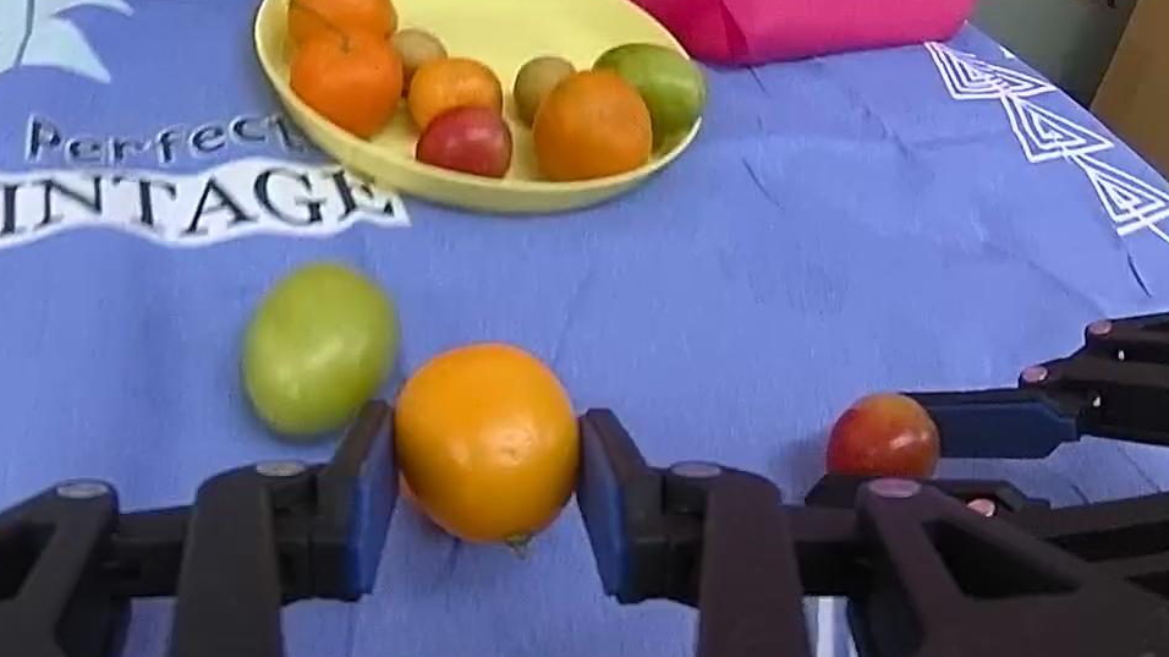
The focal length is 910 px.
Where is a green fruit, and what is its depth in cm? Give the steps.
Position in the image: (319, 346)
Edge pixels: (255, 409), (378, 286)
Size in pixels = sqrt((378 - 255)^2 + (409 - 286)^2) = 174 px
Physical size ≈ 4.6 cm
Depth = focal length * physical size / size in pixels = 910 * 4.6 / 174 = 24.1 cm
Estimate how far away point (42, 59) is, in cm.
34.8
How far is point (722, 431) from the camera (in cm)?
26.1
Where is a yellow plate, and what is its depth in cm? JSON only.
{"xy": [503, 9], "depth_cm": 44.9}
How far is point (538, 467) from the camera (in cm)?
13.3
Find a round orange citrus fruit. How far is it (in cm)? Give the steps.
Position in the image: (483, 423)
Edge pixels: (486, 344), (486, 542)
Size in pixels = 542 - 344 = 198 px
Physical size ≈ 3.1 cm
Depth = focal length * physical size / size in pixels = 910 * 3.1 / 198 = 14.2 cm
